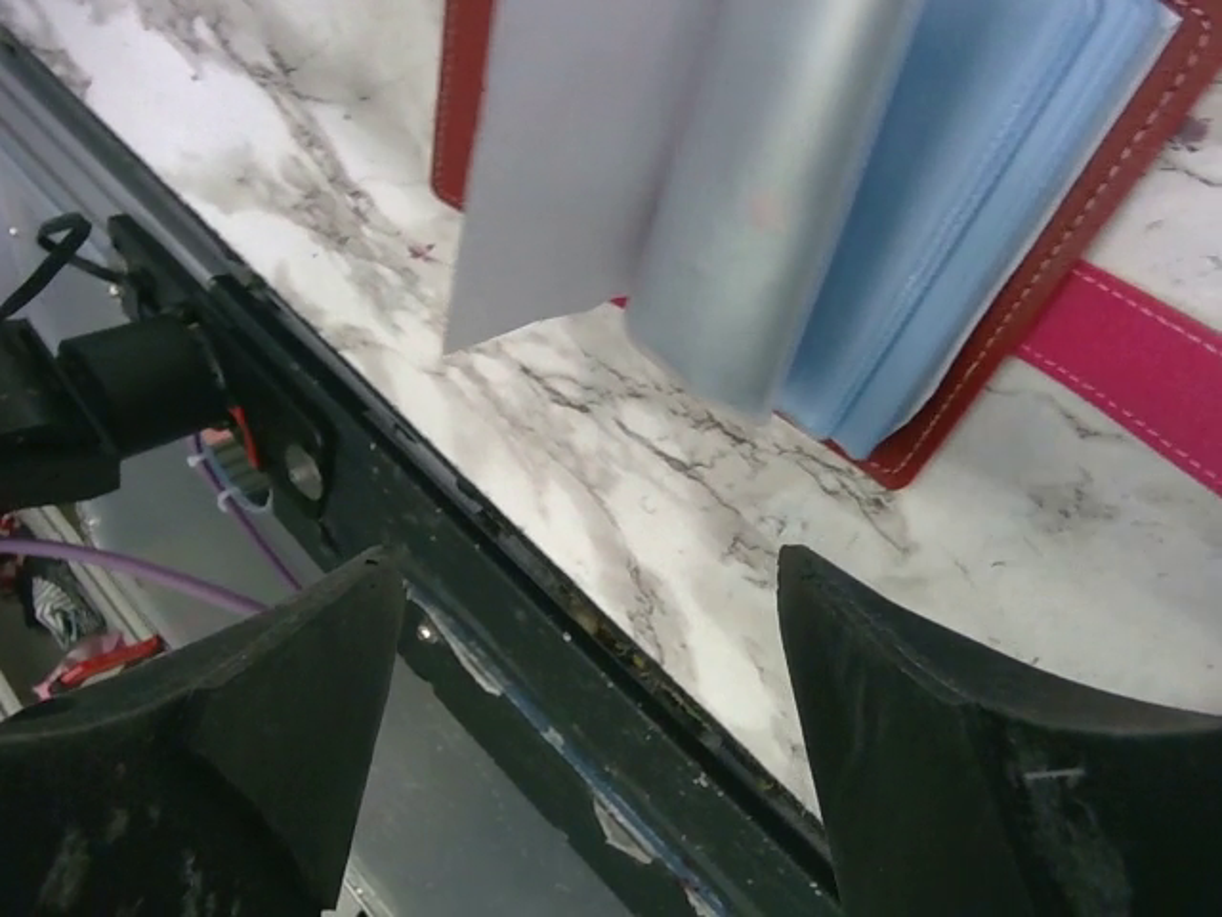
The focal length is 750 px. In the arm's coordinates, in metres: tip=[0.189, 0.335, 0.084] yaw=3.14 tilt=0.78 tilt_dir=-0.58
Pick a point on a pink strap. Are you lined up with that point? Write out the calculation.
Pink strap: at (1110, 342)
Going straight down, the gripper lands at: (767, 440)
Error right in the image ≈ 0.070 m
Error up in the image ≈ 0.041 m
Image right, in the arm's axes = (cos(yaw), sin(yaw)) = (cos(3.14), sin(3.14)) = (-1.000, 0.002)
Image up, in the arm's axes = (-sin(yaw), cos(yaw)) = (-0.002, -1.000)
Move = error right × image right + error up × image up = 0.070 × (-1.000, 0.002) + 0.041 × (-0.002, -1.000) = (-0.070, -0.041) m
Goal = tip + move = (0.189, 0.335) + (-0.070, -0.041) = (0.119, 0.294) m
Distance to move = √((-0.070)² + (-0.041)²) = 0.081 m
Lined up (within 0.02 m)? 0.081 ≥ 0.02, so no
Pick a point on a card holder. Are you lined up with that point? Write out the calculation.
Card holder: at (1186, 67)
Going straight down, the gripper lands at: (767, 440)
Error right in the image ≈ 0.070 m
Error up in the image ≈ 0.085 m
Image right, in the arm's axes = (cos(yaw), sin(yaw)) = (cos(3.14), sin(3.14)) = (-1.000, 0.002)
Image up, in the arm's axes = (-sin(yaw), cos(yaw)) = (-0.002, -1.000)
Move = error right × image right + error up × image up = 0.070 × (-1.000, 0.002) + 0.085 × (-0.002, -1.000) = (-0.070, -0.085) m
Goal = tip + move = (0.189, 0.335) + (-0.070, -0.085) = (0.119, 0.250) m
Distance to move = √((-0.070)² + (-0.085)²) = 0.110 m
Lined up (within 0.02 m)? 0.110 ≥ 0.02, so no
